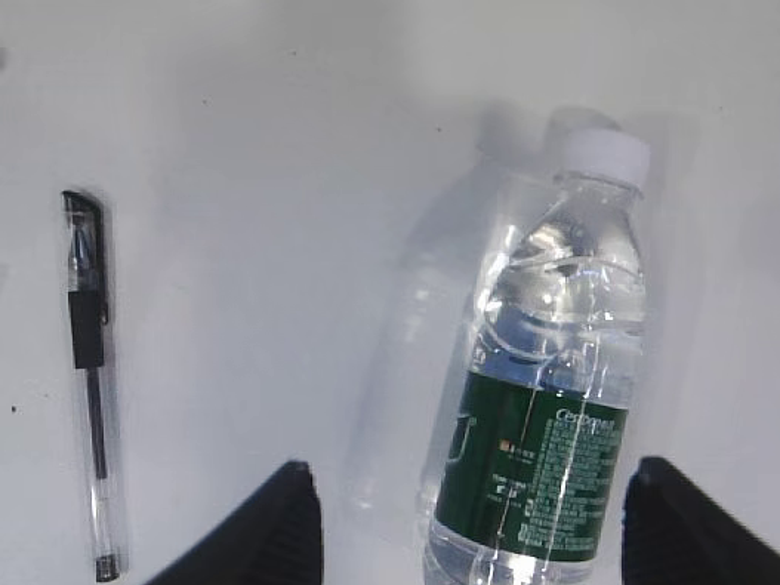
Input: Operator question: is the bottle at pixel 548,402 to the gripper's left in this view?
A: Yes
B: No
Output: B
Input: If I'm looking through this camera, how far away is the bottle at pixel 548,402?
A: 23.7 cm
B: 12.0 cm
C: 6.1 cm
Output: A
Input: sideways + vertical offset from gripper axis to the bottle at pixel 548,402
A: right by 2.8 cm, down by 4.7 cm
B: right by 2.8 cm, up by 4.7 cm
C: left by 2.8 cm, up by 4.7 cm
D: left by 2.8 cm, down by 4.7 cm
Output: A
